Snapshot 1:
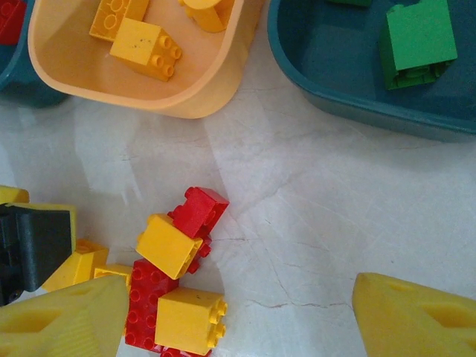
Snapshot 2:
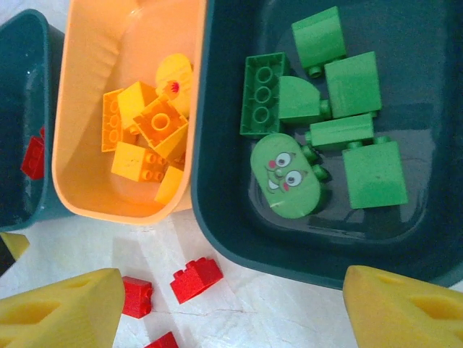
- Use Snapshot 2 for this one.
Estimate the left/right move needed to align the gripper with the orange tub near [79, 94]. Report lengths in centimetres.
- left 15.3 cm
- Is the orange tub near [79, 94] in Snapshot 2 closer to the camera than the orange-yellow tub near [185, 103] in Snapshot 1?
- no
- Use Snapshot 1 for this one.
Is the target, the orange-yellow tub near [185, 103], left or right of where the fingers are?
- left
